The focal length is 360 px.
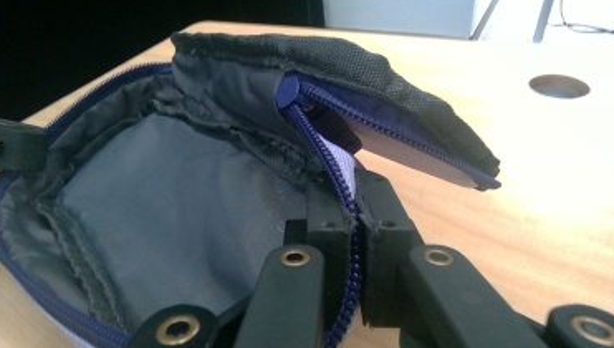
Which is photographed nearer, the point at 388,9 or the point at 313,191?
the point at 313,191

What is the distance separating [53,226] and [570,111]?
0.386m

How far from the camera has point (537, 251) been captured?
21.2 centimetres

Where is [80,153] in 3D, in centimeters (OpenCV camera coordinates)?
(-14.0, -1.3, 22.4)

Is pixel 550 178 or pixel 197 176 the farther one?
pixel 550 178

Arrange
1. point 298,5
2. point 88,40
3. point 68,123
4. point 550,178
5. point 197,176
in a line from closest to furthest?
point 197,176
point 68,123
point 550,178
point 88,40
point 298,5

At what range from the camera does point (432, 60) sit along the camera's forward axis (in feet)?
1.330

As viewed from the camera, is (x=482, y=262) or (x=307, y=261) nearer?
(x=307, y=261)

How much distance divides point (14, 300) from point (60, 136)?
0.124 meters

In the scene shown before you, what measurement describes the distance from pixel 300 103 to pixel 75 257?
0.143m

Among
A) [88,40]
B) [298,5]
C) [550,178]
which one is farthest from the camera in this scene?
[298,5]

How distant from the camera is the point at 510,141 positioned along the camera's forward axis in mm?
286

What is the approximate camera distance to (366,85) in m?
0.106

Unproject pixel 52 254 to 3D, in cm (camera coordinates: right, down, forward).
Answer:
(-12.8, 4.0, 18.2)

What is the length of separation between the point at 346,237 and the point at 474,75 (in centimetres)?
35.4

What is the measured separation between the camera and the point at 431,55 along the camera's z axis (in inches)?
16.33

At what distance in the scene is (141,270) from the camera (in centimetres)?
17.2

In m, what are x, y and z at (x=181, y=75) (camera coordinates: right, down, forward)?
(-0.071, -0.056, 0.207)

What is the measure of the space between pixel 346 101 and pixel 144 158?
0.146 meters

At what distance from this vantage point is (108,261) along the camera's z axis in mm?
180

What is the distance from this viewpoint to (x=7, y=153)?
0.203m

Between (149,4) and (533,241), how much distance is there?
1.350m

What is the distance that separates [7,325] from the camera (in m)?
0.232
